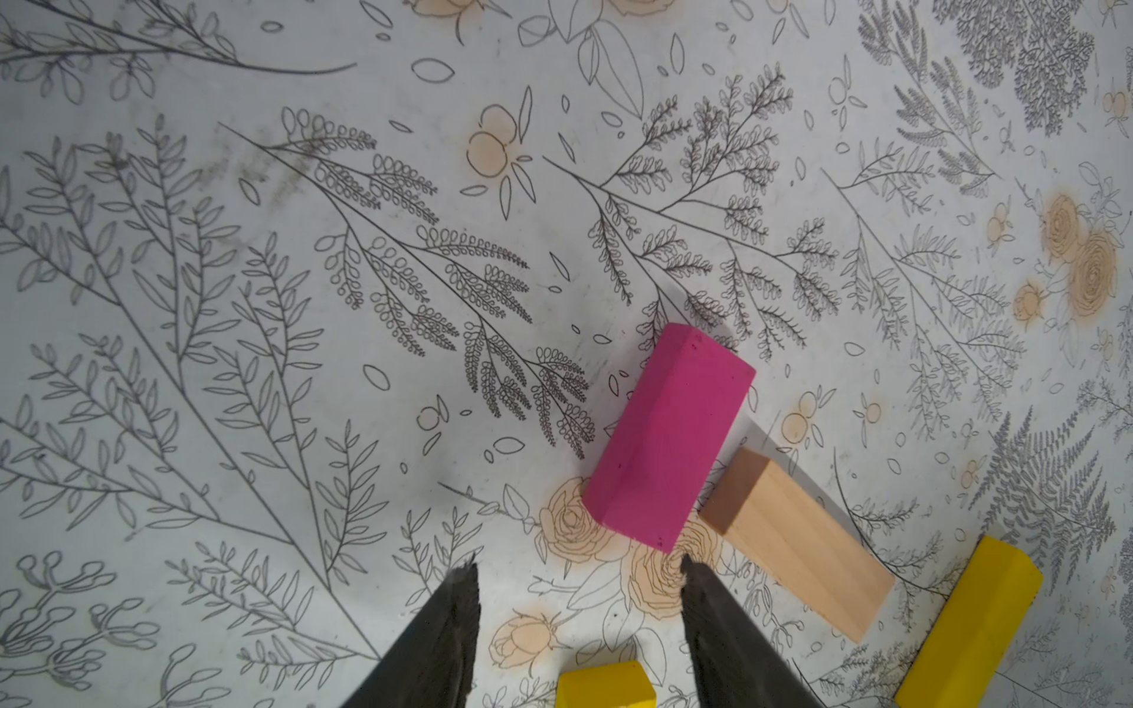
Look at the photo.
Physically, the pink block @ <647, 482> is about 6cm in length.
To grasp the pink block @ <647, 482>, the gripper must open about 3cm.
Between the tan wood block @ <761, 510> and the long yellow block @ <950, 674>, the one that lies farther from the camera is the long yellow block.
